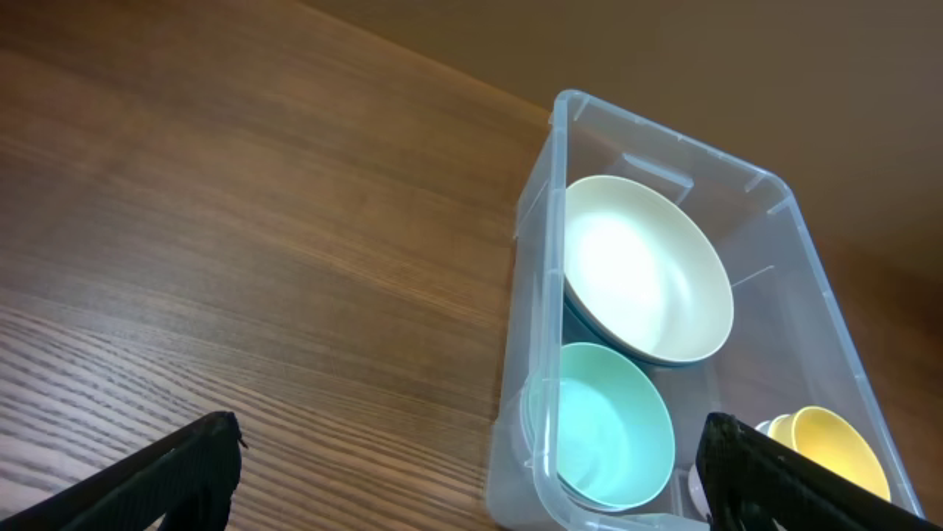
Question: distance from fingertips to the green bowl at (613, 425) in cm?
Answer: 33.6 cm in a straight line.

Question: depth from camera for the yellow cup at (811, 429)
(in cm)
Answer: Depth: 33.3 cm.

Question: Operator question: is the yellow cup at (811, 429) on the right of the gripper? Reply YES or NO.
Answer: YES

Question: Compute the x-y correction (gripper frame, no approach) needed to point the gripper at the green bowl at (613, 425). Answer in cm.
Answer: To line the gripper up with the green bowl at (613, 425) in its own frame, it should move 11.7 cm to the right and 21.9 cm down.

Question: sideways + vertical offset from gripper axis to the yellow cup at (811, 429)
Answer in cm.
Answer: The gripper should go 23.8 cm to the right and 17.7 cm down.

